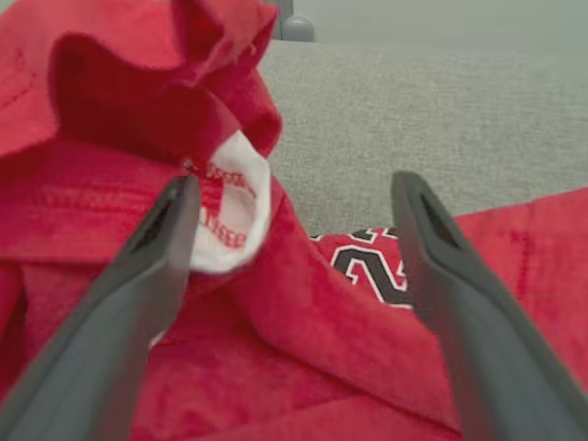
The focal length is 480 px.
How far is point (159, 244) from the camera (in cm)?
8.7
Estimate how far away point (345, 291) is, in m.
0.128
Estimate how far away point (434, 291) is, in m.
0.083
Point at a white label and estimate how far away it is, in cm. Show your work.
Position in the image: (238, 211)
Opposite edges: (225, 273), (247, 137)
Span in the image = √((247 - 225)² + (273 - 137)²) = 138 px
Physical span ≈ 3.0 cm
Depth = focal length · physical span / span in the image = 480 · 3.0 / 138 = 10.4 cm
